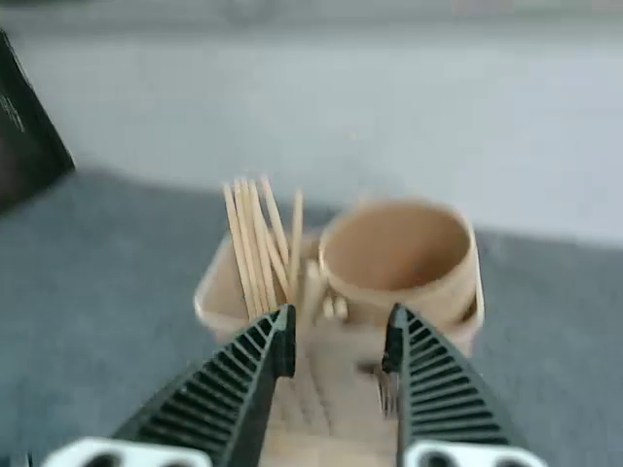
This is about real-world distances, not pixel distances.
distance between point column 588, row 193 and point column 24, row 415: 54.1 cm
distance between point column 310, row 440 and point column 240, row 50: 37.5 cm
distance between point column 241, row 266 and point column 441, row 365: 19.5 cm
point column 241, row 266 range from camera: 27.9 cm
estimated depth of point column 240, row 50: 45.7 cm
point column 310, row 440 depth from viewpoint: 31.3 cm
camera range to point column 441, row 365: 10.0 cm
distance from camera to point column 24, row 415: 37.5 cm
